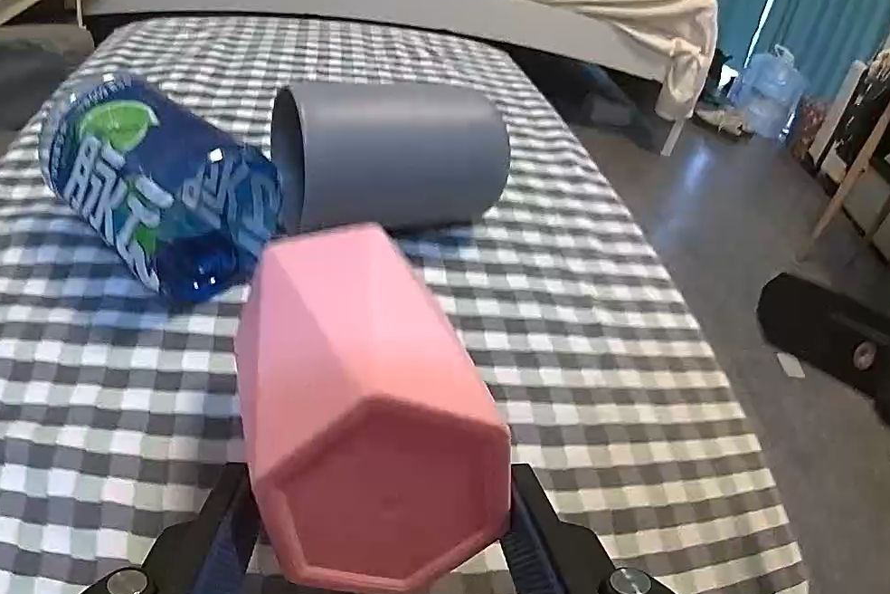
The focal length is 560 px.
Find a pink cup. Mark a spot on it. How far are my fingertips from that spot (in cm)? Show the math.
Where the fingertips would meet: pixel (374, 480), depth: about 13.1 cm
Pink cup: pixel (370, 404), depth: about 9.2 cm
Ahead = object depth - fingertip depth = 9.2 - 13.1 = -3.9 cm
Right of the fingertips: about -0.1 cm
Down from the fingertips: about -2.3 cm
Straight-line distance = sqrt(ahead^2 + right^2 + down^2) = sqrt((-3.9)^2 + (-0.1)^2 + (-2.3)^2) = 4.5 cm
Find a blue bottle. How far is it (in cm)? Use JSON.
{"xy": [153, 186], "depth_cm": 17.5}
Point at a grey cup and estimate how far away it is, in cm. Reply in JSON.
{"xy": [397, 150], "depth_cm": 22.5}
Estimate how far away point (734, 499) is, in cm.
19.0
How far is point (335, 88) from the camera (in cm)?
22.2
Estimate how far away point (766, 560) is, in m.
0.17
